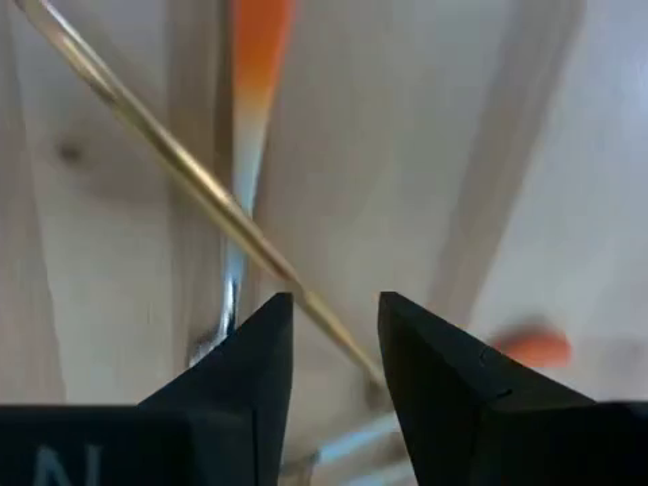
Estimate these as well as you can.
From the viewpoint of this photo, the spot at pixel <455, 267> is 0.141 metres away.
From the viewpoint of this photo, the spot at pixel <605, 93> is 0.123 metres away.
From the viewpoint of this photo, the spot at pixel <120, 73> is 0.100 metres away.
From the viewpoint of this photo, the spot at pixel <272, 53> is 0.102 metres away.
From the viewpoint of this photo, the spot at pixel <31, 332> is 0.126 metres away.
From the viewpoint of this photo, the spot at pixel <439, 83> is 0.114 metres away.
